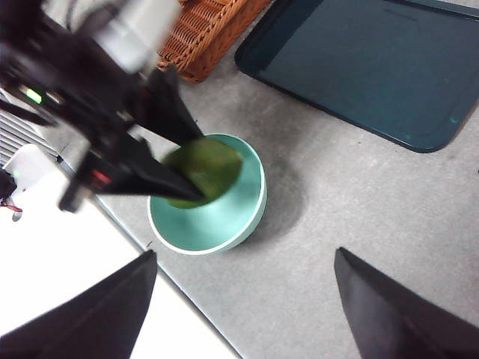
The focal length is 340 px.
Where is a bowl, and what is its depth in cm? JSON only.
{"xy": [225, 220], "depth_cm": 35.0}
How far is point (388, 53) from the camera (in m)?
0.360
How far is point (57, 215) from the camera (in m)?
0.443
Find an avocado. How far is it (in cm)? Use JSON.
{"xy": [203, 170], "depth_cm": 26.9}
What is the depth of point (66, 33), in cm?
18.9
